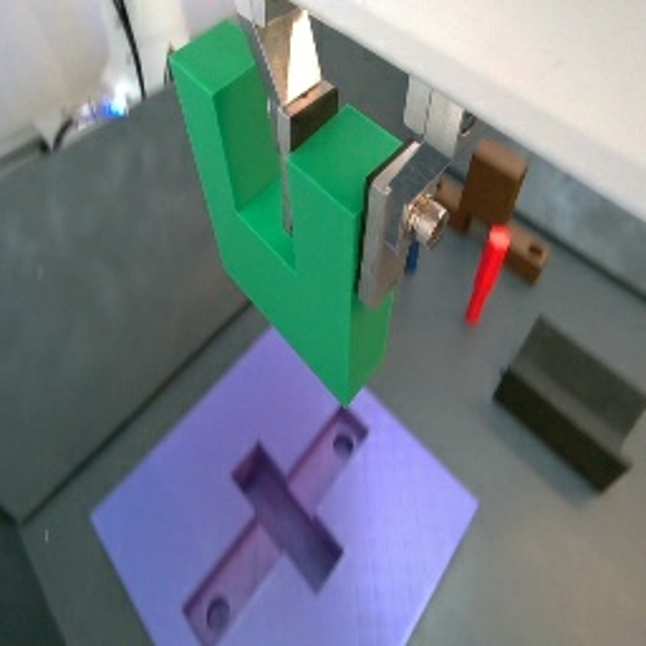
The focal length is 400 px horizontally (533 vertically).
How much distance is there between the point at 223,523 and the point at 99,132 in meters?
0.312

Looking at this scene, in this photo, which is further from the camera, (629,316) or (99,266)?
(629,316)

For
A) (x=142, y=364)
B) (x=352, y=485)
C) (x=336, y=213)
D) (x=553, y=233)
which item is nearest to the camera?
(x=336, y=213)

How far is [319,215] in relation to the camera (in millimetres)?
135

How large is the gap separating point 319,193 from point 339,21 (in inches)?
1.97

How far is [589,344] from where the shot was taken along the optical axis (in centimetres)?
47.0

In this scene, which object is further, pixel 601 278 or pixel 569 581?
pixel 601 278

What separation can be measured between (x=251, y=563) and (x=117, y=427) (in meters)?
0.191

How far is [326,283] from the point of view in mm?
154

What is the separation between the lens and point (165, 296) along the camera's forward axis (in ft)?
1.438

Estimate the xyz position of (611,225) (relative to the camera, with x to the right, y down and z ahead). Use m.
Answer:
(0.389, -0.099, 0.514)

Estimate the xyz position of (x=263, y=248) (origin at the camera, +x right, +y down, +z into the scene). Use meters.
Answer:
(-0.024, -0.027, 0.185)

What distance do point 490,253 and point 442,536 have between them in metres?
0.224

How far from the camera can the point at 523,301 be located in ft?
1.644

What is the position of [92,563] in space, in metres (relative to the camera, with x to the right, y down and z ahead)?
(-0.204, 0.163, 0.357)

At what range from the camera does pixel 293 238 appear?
6.12 inches

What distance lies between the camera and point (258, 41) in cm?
12.0

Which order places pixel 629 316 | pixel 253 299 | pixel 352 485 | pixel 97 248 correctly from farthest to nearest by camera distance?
1. pixel 629 316
2. pixel 97 248
3. pixel 352 485
4. pixel 253 299

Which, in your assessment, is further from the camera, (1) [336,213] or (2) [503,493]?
(2) [503,493]

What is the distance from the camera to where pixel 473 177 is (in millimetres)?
500

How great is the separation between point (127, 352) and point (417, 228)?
0.382 m

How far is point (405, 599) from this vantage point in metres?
0.295

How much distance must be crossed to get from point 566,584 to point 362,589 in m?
0.196
